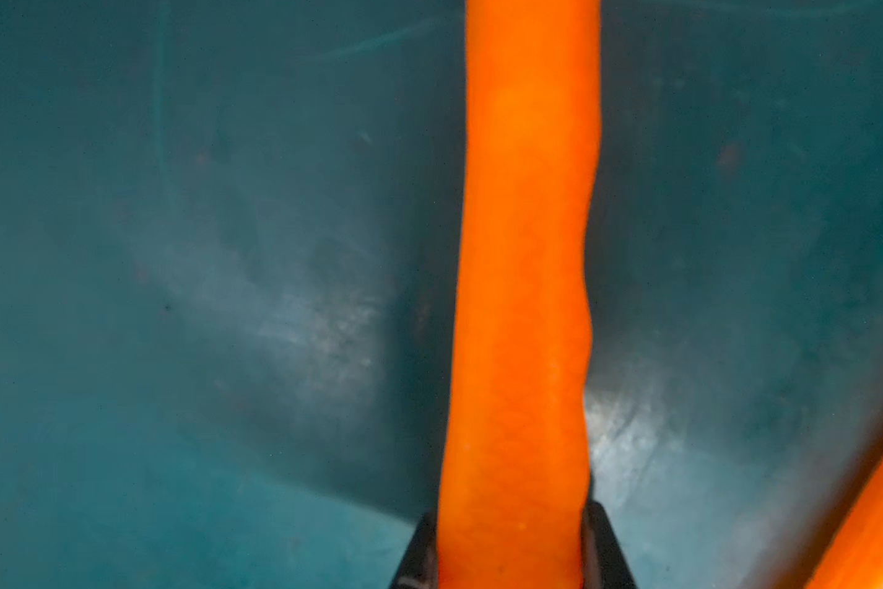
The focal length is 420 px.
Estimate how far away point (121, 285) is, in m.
0.076
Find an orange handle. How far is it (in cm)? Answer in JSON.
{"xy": [516, 454], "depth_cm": 7.1}
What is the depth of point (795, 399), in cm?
8.5
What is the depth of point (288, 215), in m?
0.071
